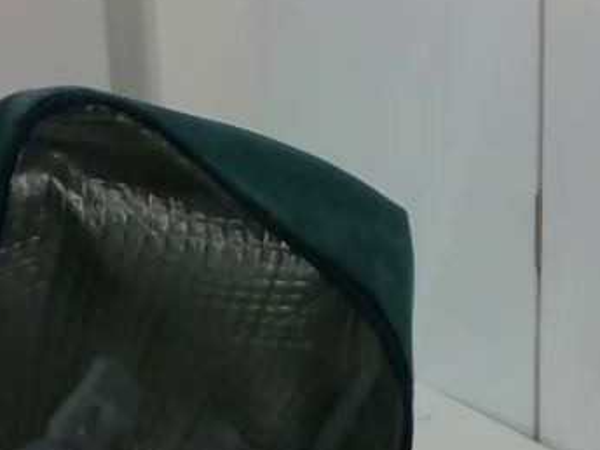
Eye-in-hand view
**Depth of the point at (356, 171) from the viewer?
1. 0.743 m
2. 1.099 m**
1. 0.743 m

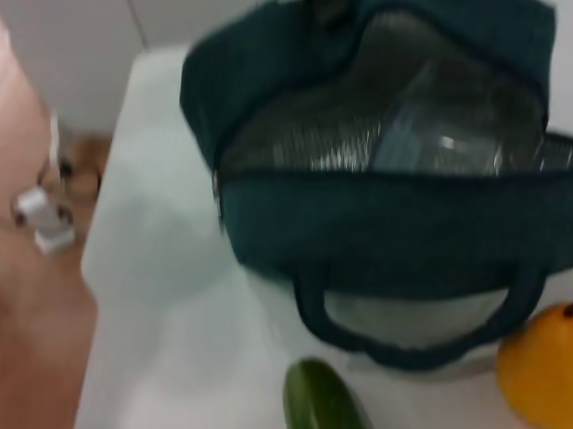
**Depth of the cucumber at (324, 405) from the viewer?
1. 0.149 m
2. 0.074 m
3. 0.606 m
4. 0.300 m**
4. 0.300 m

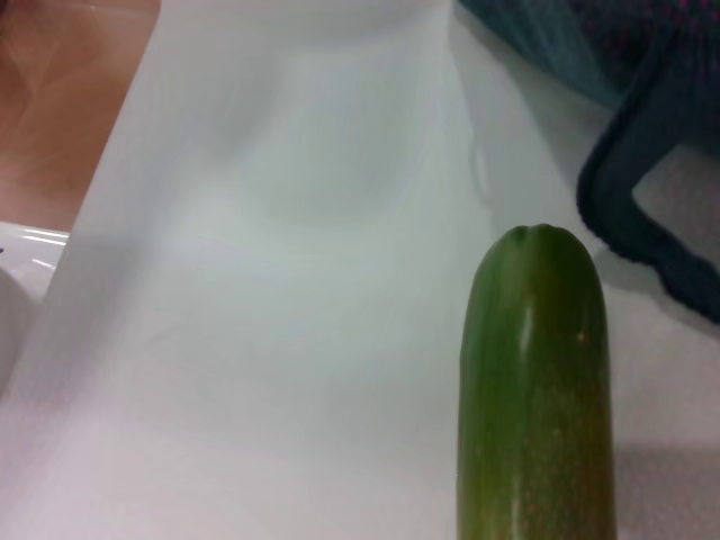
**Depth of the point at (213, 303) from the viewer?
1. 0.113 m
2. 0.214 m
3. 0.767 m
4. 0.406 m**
2. 0.214 m

